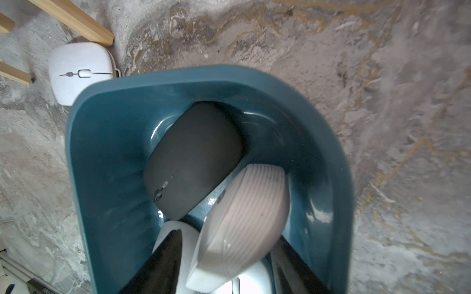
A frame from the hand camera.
Side of the white mouse located at (82,64) with respect to the end effector: left or right?
=> left
How deep is the white mouse located at (82,64) relative to the fingertips, in the gripper's pointing direction?
=> approx. 111 millimetres
fingertips to the grey mouse located at (197,154), full move in tool frame pls
=> 24 millimetres to the left / 24 millimetres up / 49 millimetres forward
